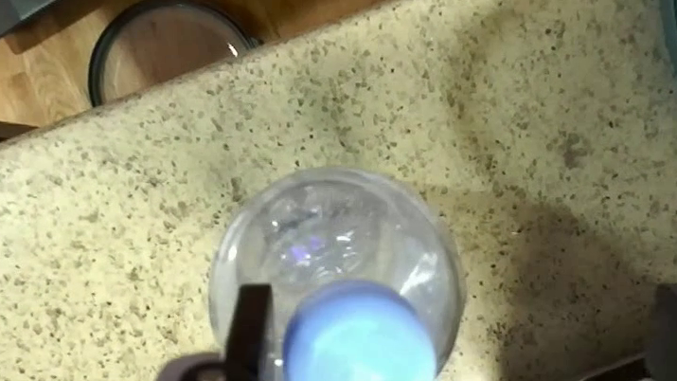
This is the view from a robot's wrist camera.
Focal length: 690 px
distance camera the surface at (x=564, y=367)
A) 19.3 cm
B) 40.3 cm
B

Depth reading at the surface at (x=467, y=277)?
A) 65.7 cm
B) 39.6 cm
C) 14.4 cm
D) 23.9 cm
B

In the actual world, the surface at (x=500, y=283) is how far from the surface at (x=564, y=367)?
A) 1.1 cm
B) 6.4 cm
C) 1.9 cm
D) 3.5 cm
B

